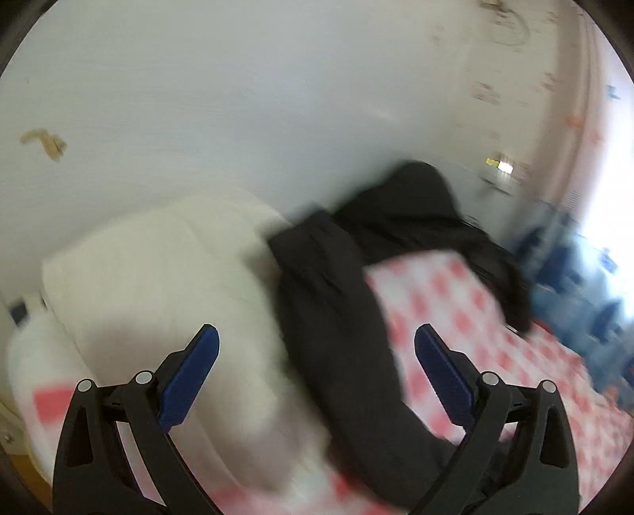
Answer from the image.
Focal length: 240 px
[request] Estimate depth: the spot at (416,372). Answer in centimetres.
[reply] 36.4
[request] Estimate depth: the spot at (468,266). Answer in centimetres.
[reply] 59.8
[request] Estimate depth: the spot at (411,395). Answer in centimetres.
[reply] 33.5
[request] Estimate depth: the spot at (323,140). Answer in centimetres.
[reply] 41.1
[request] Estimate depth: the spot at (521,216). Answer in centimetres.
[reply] 69.0
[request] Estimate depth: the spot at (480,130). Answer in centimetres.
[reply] 74.0
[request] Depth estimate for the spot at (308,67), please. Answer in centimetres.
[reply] 28.8
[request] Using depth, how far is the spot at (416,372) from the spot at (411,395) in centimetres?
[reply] 4.5
